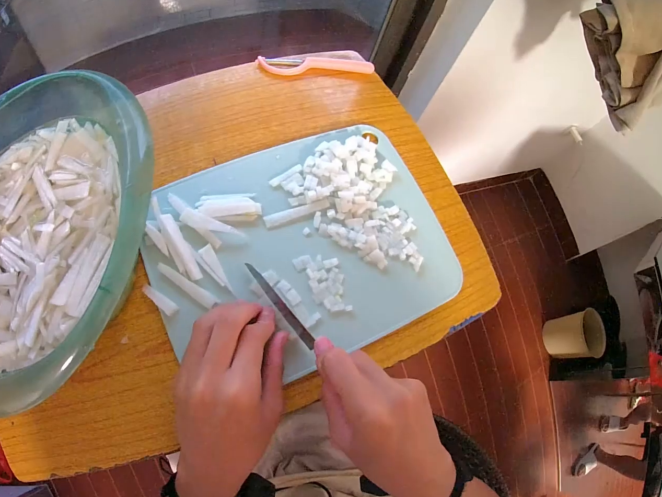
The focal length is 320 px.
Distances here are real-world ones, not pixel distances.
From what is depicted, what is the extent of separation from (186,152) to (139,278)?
0.146 meters

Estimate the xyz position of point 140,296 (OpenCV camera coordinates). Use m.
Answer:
(-0.169, 0.041, 0.248)

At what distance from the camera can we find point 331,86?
0.382 metres

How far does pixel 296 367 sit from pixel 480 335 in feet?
3.748

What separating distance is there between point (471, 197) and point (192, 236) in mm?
1413

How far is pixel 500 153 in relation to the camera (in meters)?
1.251

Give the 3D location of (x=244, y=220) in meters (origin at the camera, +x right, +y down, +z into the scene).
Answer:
(-0.079, -0.027, 0.291)

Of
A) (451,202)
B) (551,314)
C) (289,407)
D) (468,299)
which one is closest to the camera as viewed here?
(289,407)

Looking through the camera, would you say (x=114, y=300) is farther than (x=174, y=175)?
No

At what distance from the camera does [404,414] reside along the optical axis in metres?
0.188

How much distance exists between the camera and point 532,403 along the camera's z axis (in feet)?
3.650

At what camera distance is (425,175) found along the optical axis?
364 mm

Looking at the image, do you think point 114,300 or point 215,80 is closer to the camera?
point 114,300

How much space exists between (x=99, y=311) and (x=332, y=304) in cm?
19.0

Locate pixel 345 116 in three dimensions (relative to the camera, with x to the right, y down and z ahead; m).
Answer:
(0.021, -0.159, 0.368)

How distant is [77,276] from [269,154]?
0.219 m

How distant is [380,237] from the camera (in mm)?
315

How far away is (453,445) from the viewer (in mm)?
413

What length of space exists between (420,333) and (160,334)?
24.5 cm

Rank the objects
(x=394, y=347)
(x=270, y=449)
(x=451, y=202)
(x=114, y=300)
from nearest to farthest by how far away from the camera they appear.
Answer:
1. (x=114, y=300)
2. (x=394, y=347)
3. (x=451, y=202)
4. (x=270, y=449)

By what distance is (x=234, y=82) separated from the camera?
14.03 inches

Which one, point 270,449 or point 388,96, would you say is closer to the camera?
point 388,96

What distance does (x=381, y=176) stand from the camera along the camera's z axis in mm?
337
